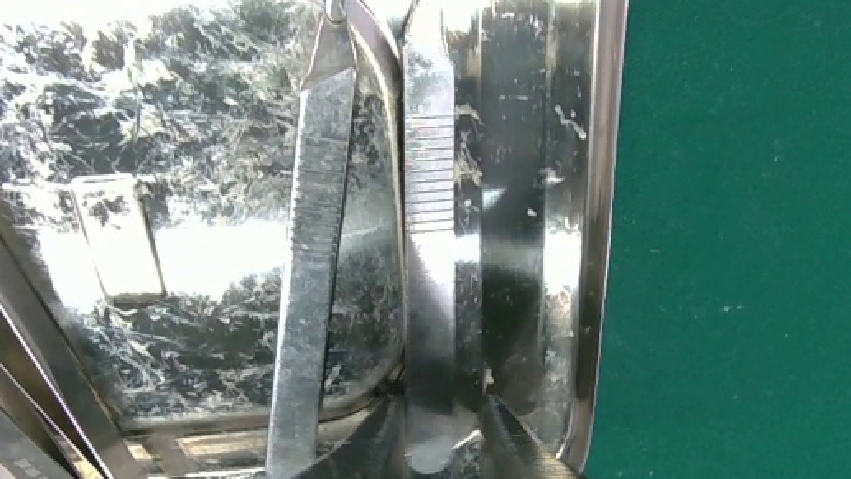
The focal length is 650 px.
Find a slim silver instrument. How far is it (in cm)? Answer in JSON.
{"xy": [326, 93], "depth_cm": 11.6}
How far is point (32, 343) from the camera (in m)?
0.125
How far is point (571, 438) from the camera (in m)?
0.152
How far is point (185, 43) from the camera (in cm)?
10.9
